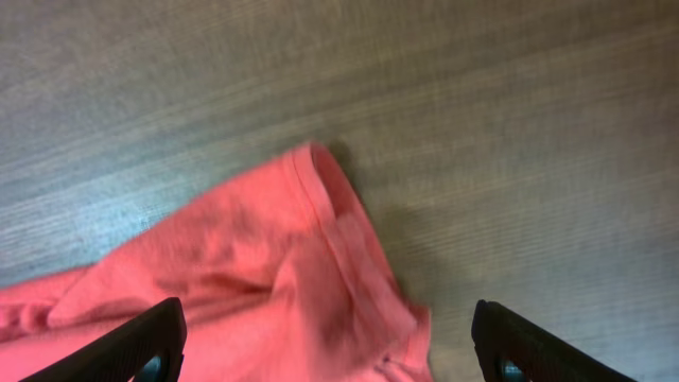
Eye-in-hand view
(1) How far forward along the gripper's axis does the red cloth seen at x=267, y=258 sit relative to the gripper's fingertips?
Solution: 65mm ahead.
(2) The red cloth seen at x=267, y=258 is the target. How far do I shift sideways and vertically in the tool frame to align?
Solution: Move 33mm to the left and 28mm down.
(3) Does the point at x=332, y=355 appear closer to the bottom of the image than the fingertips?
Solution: Yes.
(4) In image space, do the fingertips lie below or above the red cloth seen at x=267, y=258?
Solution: The fingertips appear below the red cloth seen at x=267, y=258 in the frame.
